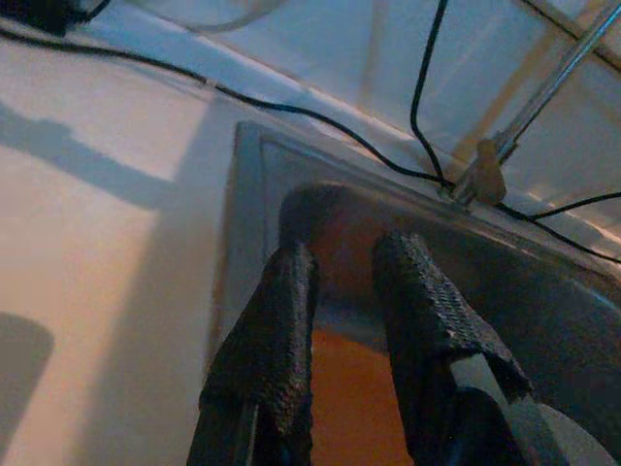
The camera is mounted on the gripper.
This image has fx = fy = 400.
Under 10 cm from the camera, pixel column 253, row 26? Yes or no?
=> No
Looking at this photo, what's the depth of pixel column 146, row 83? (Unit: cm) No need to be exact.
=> 31
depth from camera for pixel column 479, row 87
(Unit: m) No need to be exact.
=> 0.41
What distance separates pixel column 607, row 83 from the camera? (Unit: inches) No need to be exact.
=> 17
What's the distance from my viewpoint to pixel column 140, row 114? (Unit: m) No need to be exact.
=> 0.27
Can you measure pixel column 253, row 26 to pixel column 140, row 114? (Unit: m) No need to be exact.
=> 0.16
